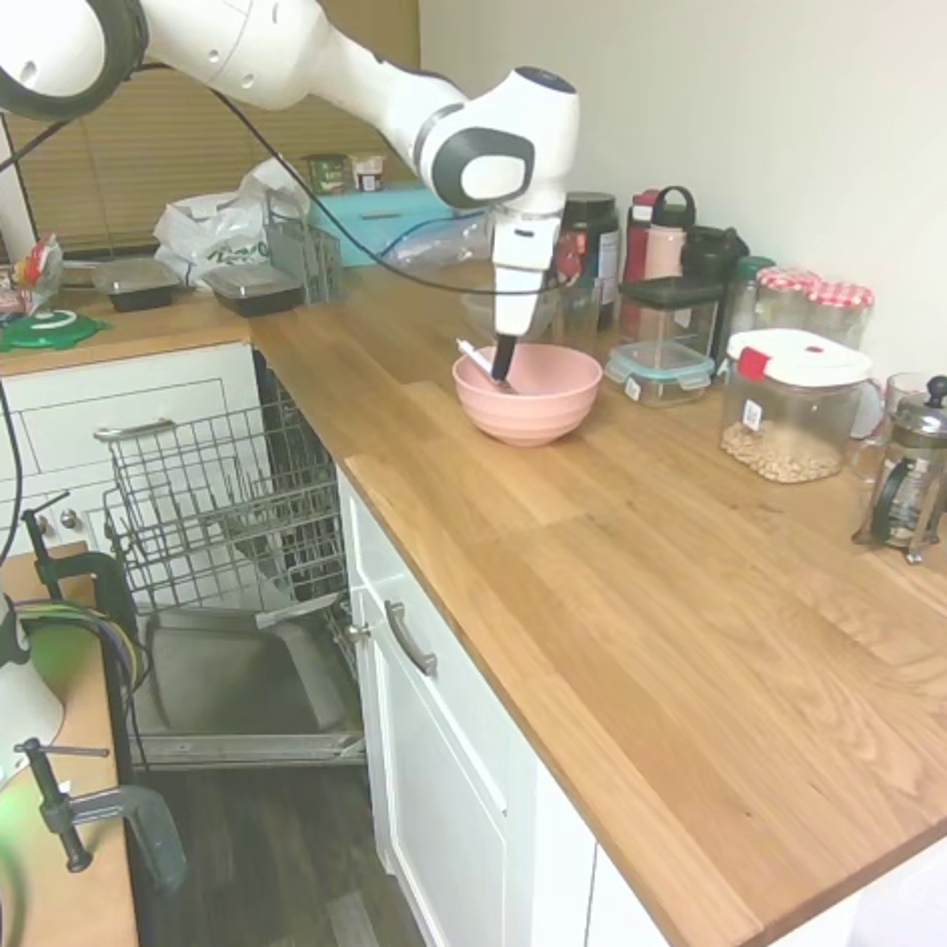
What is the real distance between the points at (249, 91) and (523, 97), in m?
0.270
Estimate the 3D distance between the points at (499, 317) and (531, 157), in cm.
17.0
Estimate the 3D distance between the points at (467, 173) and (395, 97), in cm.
13.2
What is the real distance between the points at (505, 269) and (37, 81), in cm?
46.6
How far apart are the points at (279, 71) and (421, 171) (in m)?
0.194
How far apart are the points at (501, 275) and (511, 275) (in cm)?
1.1
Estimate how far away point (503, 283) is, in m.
0.847
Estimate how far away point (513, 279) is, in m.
0.846
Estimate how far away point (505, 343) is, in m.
0.941
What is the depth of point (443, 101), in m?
0.784
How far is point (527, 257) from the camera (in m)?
0.833
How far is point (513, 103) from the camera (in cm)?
76.5
